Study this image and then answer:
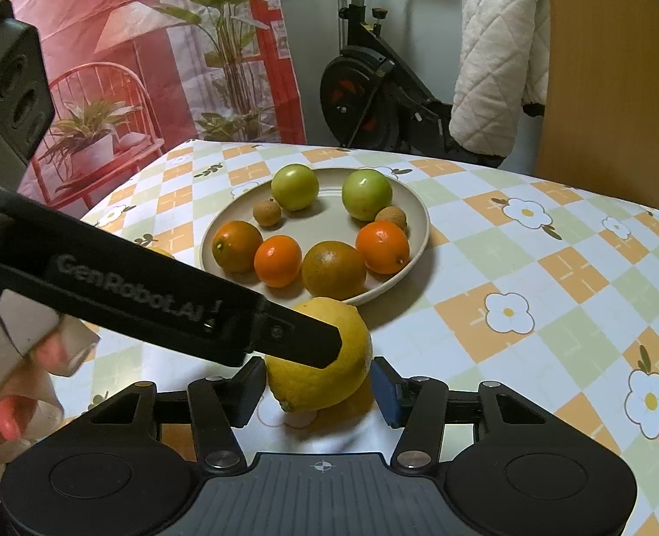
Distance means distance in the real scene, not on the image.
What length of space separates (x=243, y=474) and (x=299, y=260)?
0.649ft

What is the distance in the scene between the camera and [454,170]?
0.374 metres

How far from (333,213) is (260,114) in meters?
0.893

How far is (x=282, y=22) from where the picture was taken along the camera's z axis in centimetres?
87.1

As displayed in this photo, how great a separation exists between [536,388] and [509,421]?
0.421ft

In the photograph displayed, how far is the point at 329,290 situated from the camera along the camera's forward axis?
21.2cm

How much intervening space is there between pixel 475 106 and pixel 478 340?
0.619 metres

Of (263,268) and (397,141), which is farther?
(397,141)

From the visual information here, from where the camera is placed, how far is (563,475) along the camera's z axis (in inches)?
1.52

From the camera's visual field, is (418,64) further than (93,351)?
Yes

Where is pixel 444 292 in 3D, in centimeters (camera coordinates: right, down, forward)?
(8.6, 1.8, 23.4)

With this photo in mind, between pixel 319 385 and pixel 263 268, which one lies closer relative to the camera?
pixel 319 385

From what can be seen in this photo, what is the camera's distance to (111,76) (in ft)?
2.157

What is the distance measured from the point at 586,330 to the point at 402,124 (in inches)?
44.01

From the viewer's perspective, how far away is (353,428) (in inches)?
6.67

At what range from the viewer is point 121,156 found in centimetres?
81.0

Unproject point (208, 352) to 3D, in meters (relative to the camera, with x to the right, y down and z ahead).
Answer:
(-0.030, 0.021, 0.074)

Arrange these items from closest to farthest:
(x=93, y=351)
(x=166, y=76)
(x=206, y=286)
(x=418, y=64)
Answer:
(x=206, y=286) → (x=93, y=351) → (x=166, y=76) → (x=418, y=64)

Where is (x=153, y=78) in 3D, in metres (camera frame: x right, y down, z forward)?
(-0.518, -0.581, 0.749)

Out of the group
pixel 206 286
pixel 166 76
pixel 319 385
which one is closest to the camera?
pixel 206 286

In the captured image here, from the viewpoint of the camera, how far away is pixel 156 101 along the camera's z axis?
0.795m

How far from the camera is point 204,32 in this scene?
29.75 inches

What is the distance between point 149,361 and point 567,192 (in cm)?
48.4
